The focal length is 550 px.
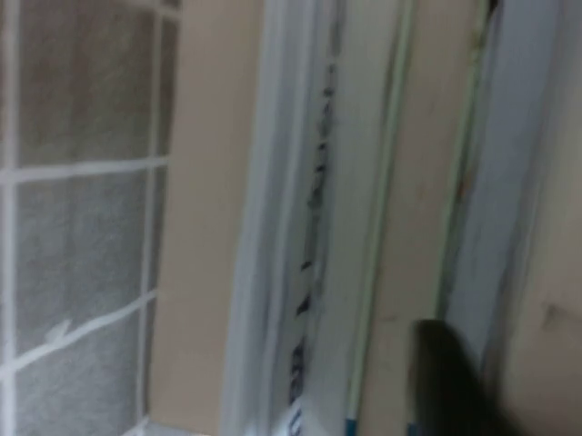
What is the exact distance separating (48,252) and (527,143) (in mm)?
120

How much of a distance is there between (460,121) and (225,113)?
6.2 cm

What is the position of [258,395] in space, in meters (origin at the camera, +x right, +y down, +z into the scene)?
(-0.007, 0.044, 0.143)

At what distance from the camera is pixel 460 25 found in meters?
0.142

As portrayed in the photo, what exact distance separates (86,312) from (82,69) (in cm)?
5.8

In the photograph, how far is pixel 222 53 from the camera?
14.6 centimetres

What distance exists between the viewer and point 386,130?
15.1 cm

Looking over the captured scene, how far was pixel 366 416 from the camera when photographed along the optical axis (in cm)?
16.5

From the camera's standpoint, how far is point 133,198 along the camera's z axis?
0.481 ft

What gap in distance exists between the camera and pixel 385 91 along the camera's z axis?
14.9cm

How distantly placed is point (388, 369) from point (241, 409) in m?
0.047

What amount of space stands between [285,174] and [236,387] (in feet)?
0.180

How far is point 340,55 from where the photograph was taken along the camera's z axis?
151 millimetres

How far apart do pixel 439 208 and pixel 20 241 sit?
0.103m

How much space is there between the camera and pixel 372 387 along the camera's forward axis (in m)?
0.163

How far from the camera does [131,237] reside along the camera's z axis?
0.148 m

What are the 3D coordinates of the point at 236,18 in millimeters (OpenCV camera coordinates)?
(-13, -53, 142)

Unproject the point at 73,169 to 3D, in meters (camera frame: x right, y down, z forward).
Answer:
(-0.049, -0.013, 0.125)
